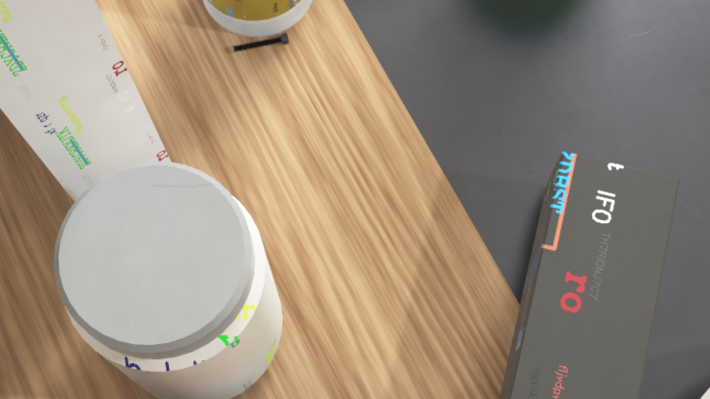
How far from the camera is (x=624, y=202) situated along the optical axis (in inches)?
16.36

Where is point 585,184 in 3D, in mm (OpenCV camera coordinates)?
(84, -6, 418)

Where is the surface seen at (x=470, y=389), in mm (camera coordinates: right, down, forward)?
(44, 72, 434)

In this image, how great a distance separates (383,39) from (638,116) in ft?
0.360

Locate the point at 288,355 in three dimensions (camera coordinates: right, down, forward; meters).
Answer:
(-0.026, 0.060, 0.438)

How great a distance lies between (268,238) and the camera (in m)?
0.452

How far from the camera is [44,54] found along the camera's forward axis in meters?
0.319

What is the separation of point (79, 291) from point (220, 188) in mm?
52

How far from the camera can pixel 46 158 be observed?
0.372 metres

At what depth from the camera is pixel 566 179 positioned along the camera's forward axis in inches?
16.48

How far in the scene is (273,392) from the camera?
43.4 centimetres

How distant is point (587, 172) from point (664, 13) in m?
0.104

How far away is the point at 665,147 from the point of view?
465 mm

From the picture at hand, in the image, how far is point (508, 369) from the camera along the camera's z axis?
42.3 cm

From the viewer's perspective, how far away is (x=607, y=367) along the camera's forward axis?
397 mm
